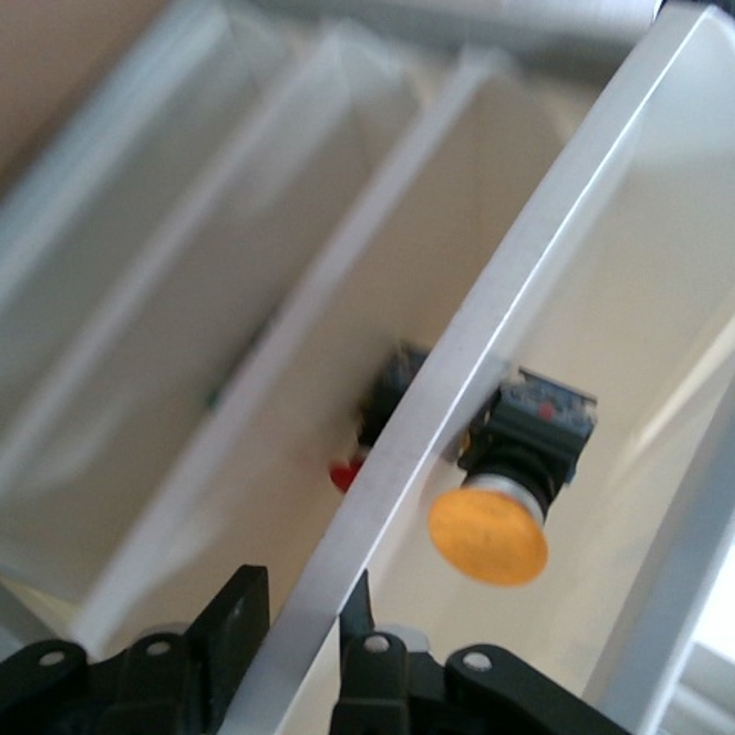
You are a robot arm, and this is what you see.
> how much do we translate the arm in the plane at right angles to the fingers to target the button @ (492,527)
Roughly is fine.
right: 58 mm, then up: 14 mm
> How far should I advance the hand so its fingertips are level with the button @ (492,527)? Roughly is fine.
18 mm
